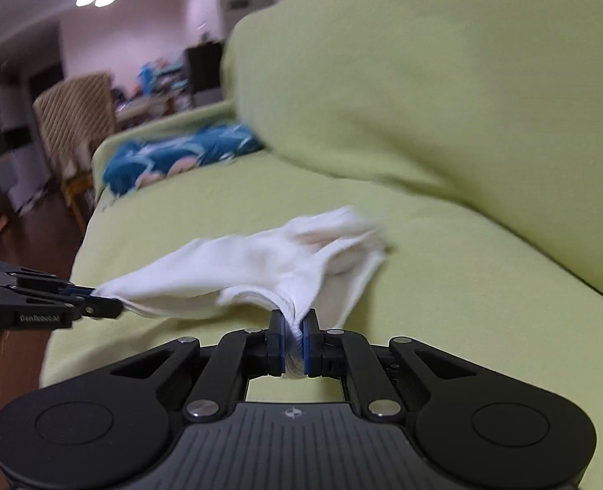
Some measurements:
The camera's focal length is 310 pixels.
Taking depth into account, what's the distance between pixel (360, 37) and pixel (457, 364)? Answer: 0.511 m
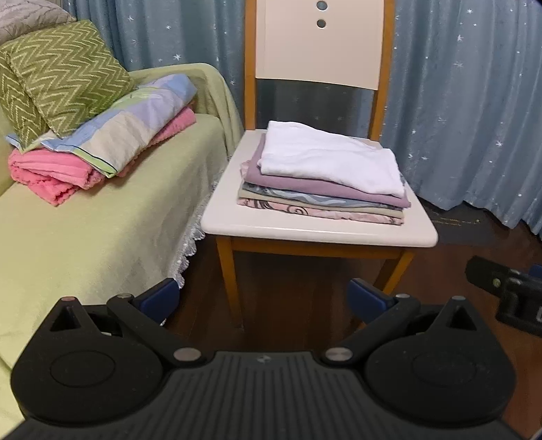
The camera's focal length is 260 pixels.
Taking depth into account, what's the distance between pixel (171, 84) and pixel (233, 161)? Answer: 0.380 m
